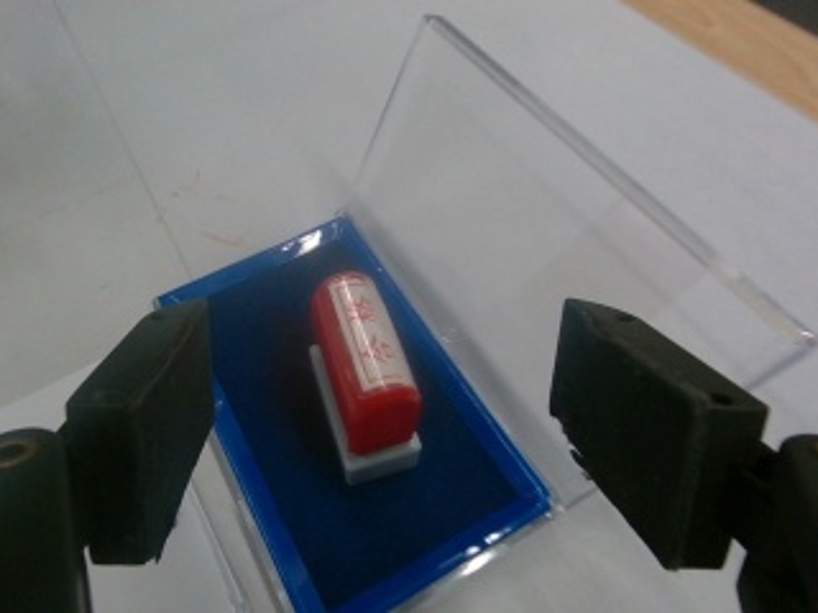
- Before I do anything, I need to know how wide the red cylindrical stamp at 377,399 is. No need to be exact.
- 2 cm.
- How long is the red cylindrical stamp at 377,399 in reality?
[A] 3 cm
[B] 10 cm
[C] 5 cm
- C
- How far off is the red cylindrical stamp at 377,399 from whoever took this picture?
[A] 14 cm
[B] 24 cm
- A
